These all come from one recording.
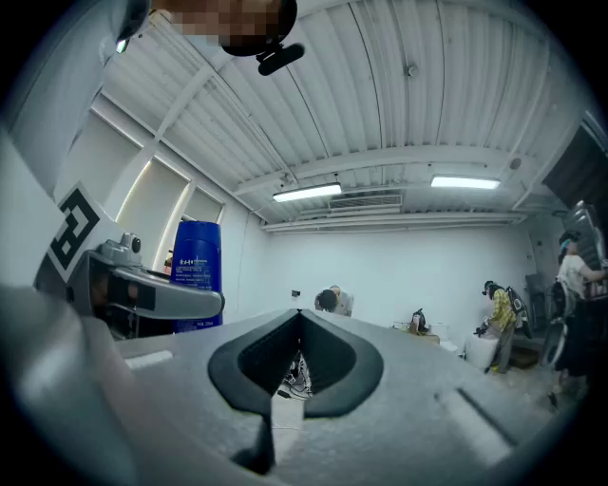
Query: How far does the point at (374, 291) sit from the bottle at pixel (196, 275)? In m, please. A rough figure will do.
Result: Best guess: 2.8 m.
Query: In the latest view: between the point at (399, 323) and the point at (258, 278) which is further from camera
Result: The point at (258, 278).
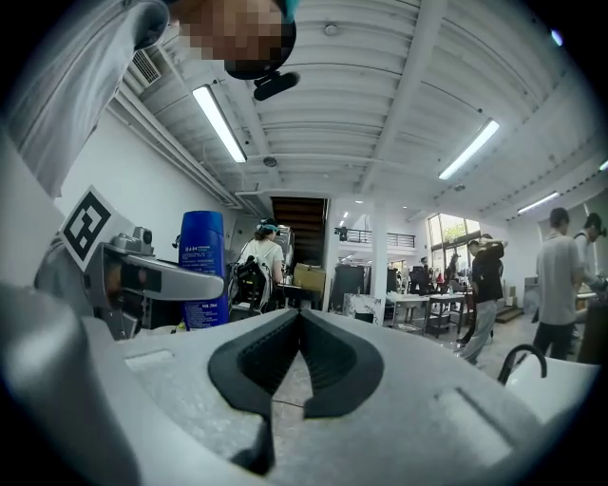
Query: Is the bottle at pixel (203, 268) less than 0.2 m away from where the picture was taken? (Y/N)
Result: Y
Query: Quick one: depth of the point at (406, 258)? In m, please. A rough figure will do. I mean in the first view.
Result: Roughly 2.3 m.
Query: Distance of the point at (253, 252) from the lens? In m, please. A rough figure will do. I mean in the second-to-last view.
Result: I'd estimate 3.4 m.
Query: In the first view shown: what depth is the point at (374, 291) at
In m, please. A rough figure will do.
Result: Approximately 2.3 m.
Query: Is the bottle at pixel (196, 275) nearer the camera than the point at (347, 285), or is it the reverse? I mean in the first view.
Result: Going with the bottle at pixel (196, 275).
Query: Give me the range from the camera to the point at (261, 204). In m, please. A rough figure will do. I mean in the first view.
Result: The depth is 3.3 m.
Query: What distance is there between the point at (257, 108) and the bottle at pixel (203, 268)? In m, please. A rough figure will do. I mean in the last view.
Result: Roughly 2.0 m in a straight line.
